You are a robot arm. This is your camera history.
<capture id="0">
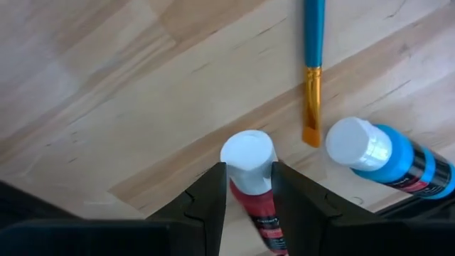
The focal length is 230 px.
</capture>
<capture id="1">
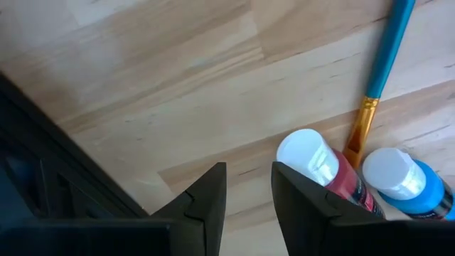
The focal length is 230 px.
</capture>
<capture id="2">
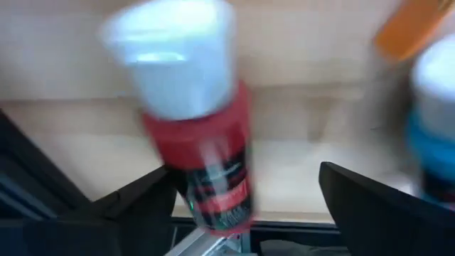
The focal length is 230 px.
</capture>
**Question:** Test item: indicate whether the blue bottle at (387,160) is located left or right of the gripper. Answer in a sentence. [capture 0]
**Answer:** Relative to the gripper, the blue bottle at (387,160) is on the right.

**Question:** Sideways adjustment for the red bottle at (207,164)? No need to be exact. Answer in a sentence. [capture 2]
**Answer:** Laterally, the red bottle at (207,164) lies away from the gripper tips by 2 cm left.

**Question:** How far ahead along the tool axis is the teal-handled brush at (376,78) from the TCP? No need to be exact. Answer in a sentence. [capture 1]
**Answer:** The forward offset of the teal-handled brush at (376,78) from the gripper's fingertips along the tool axis is 2 cm.

